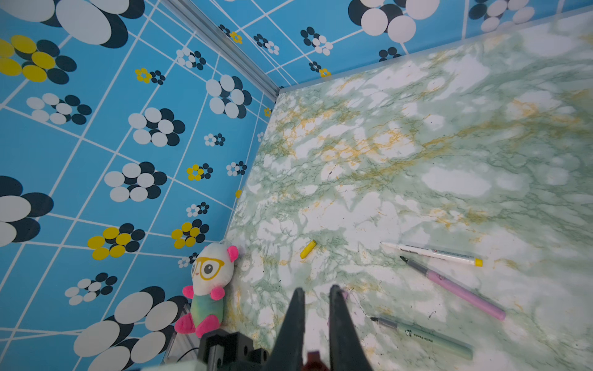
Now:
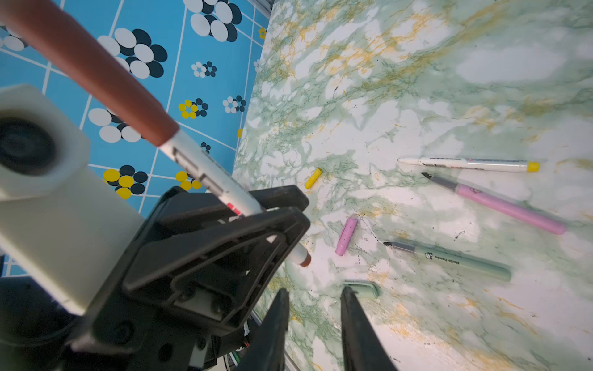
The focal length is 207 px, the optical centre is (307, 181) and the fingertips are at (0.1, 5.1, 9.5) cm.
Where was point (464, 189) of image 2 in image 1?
[432, 274]
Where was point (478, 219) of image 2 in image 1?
[445, 301]
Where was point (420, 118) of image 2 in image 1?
[397, 210]
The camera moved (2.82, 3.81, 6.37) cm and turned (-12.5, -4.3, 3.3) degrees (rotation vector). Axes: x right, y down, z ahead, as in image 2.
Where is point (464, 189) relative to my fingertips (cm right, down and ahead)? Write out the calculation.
Same point in image 1: (432, 274)
Lens distortion: small, but non-square pixels can throw off triangulation
Depth by eye ≈ 22.2 cm
Right of the camera = (x − centre x) × depth / focal length = (464 − 307) × 22.2 / 207 = 16.8 cm
Down from the camera = (y − centre y) × depth / focal length = (189 − 181) × 22.2 / 207 = 0.9 cm
From the fingertips = (right, down, depth) − fingertips = (16.8, 0.9, 22.2) − (0.1, 5.1, 9.5) = (16.7, -4.2, 12.7) cm
Would closing now pinch that exact spot? no
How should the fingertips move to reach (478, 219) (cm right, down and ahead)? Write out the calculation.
Same point in image 1: (445, 301)
Lens distortion: small, but non-square pixels can throw off triangulation
Depth by eye ≈ 21.6 cm
Right of the camera ≈ 17.8 cm
Down from the camera ≈ 3.7 cm
From the fingertips = (right, down, depth) − fingertips = (17.8, 3.7, 21.6) − (0.1, 5.1, 9.5) = (17.7, -1.4, 12.1) cm
Would closing now pinch that exact spot? no
